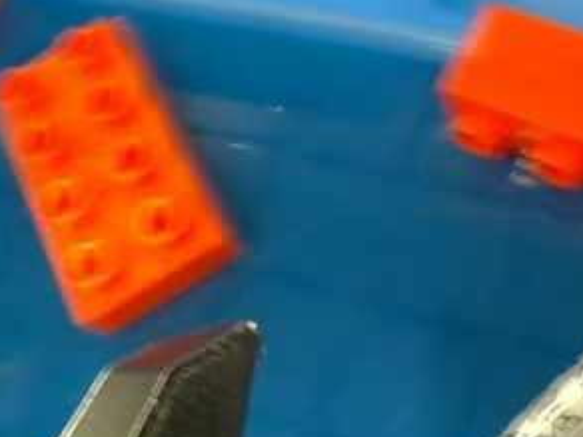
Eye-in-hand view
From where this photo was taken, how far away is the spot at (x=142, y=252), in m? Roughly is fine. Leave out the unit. 0.16
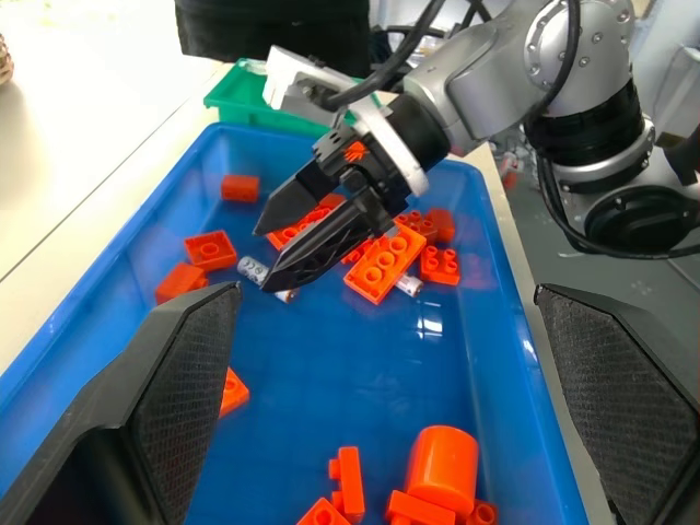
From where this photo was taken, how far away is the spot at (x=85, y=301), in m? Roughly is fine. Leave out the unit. 0.20
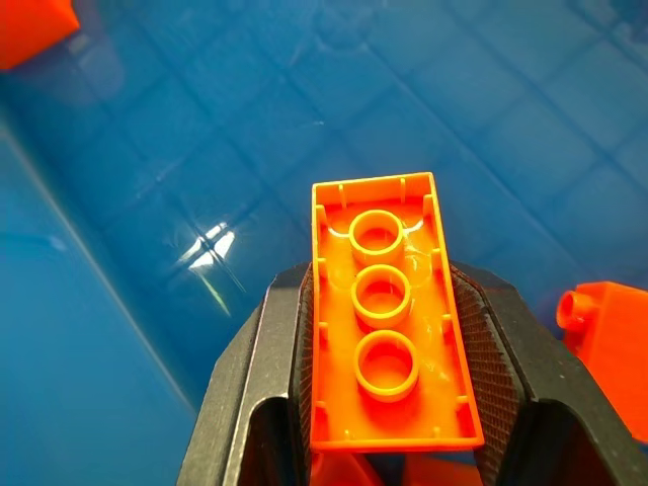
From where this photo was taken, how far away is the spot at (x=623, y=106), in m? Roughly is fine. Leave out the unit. 0.13
